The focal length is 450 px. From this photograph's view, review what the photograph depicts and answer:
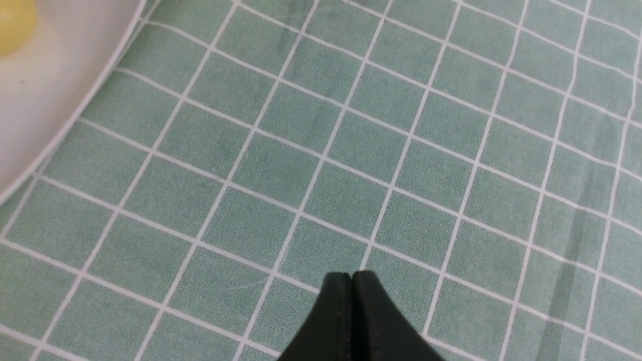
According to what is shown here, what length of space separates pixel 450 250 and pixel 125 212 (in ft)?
0.651

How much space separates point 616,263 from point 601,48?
0.167 metres

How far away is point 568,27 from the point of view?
354 millimetres

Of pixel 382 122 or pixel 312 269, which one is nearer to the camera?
pixel 312 269

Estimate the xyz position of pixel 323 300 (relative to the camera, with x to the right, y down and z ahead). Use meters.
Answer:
(-0.001, 0.024, 0.098)

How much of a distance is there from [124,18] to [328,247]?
19.3cm

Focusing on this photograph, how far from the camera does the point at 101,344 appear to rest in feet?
0.803

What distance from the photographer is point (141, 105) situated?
0.943 feet

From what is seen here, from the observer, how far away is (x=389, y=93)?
1.035 ft

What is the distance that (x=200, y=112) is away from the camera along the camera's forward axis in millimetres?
292

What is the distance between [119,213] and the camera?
26.6 cm

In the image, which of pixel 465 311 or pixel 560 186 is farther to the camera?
pixel 560 186

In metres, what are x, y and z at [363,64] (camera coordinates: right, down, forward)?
(0.023, -0.087, 0.319)

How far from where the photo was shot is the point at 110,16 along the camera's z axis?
11.49 inches

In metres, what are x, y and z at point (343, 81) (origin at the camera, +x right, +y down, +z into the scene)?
(0.009, -0.074, 0.313)

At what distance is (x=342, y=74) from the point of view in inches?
12.39

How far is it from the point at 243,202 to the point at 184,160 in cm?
4.5

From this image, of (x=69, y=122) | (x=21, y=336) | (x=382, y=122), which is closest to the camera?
(x=21, y=336)

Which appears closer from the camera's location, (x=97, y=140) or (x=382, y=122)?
(x=97, y=140)

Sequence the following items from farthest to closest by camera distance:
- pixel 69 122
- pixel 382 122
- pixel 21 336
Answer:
pixel 382 122 → pixel 69 122 → pixel 21 336

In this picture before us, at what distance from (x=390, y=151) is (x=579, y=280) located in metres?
0.146

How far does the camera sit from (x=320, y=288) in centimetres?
26.9

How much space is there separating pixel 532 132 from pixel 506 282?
0.109 metres
